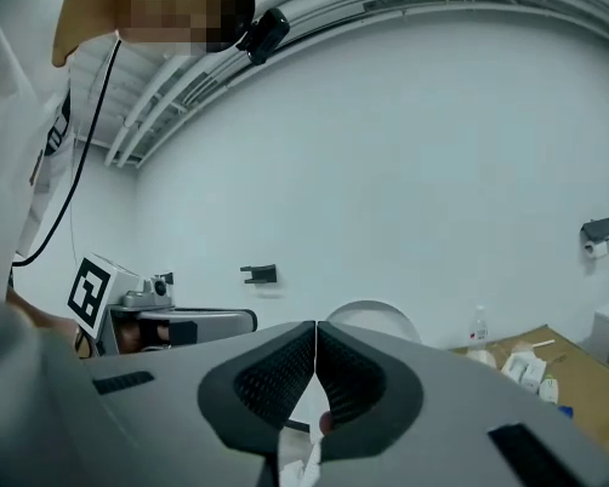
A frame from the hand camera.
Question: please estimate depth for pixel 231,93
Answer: It's 120.4 cm away.

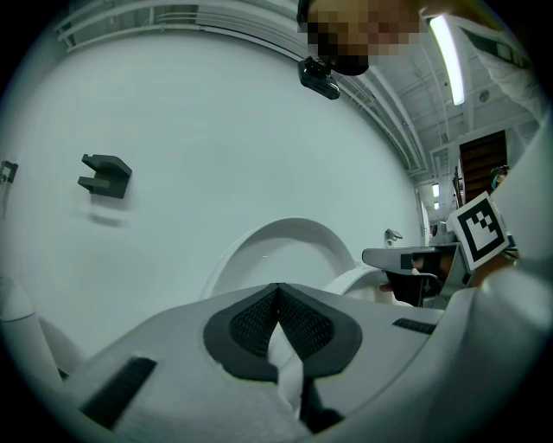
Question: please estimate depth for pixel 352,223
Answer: It's 67.7 cm away.

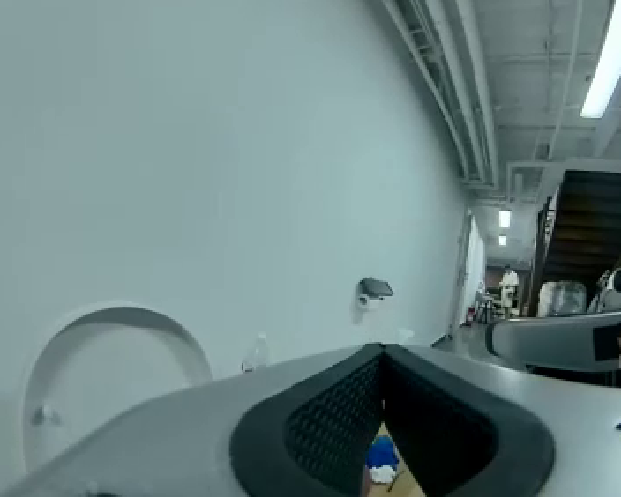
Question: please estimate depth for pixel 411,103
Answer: It's 161.6 cm away.

